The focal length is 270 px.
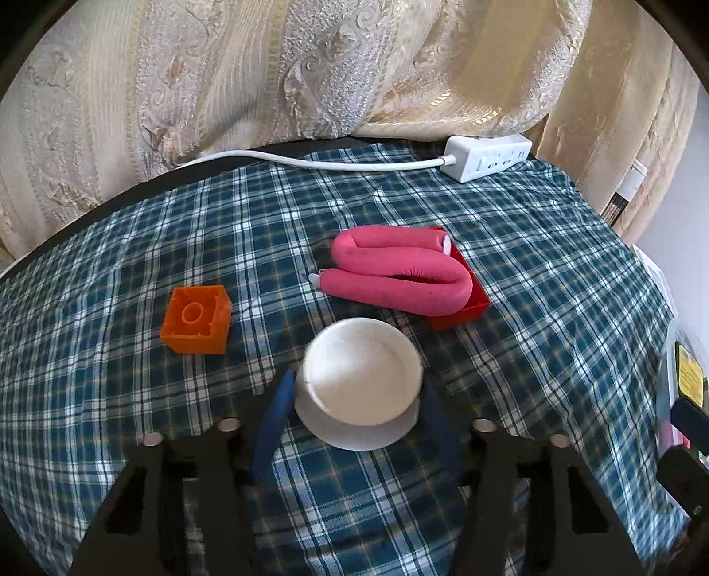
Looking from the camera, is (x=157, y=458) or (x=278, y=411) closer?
(x=157, y=458)

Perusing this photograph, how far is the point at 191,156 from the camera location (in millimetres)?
237

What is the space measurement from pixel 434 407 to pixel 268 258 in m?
0.136

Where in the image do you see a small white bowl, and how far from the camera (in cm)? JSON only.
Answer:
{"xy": [361, 381], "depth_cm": 11.3}

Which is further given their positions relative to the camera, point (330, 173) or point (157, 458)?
point (330, 173)

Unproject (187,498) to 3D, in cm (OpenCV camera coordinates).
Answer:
(-8.1, 9.5, 8.6)

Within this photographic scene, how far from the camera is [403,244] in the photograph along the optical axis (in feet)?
0.450

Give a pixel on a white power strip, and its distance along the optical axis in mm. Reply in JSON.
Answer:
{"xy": [488, 157], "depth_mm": 243}

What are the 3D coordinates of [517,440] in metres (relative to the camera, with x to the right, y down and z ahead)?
(0.051, 0.044, 0.067)

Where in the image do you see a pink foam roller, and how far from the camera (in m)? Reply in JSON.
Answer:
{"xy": [399, 275], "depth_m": 0.133}

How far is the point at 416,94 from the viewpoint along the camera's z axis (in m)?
0.246

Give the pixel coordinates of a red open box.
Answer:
(459, 317)

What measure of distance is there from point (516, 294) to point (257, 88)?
27.8cm

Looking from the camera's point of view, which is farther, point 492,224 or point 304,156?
point 304,156

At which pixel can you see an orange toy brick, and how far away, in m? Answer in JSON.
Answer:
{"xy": [197, 326], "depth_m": 0.119}

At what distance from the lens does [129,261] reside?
0.161 metres

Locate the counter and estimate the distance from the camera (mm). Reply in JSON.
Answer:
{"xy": [532, 275], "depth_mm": 182}

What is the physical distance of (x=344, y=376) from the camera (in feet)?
0.372

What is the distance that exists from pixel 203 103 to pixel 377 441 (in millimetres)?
306

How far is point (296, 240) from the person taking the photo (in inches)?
7.20

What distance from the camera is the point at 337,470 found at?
0.105m

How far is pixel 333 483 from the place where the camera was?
0.331 ft

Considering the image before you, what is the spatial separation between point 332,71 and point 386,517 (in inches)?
11.92
